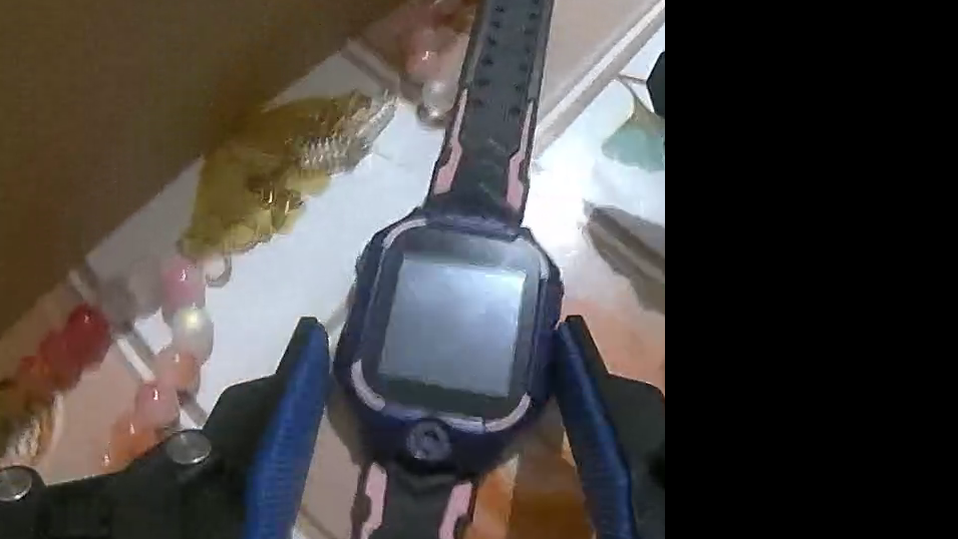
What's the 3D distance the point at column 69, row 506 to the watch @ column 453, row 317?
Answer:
0.072 m
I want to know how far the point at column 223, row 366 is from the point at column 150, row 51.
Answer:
0.066 m
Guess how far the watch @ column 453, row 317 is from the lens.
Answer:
0.110 m
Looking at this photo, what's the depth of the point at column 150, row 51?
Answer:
0.115 m
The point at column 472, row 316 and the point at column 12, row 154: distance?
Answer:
0.092 m
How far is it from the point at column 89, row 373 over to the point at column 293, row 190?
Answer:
0.064 m
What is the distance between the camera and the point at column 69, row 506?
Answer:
0.075 m
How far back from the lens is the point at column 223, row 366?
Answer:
0.129 m
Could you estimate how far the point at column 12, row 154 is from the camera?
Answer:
0.106 m
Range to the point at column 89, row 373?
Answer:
0.131 m
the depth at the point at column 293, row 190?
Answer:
0.144 m
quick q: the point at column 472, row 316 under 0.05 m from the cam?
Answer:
no
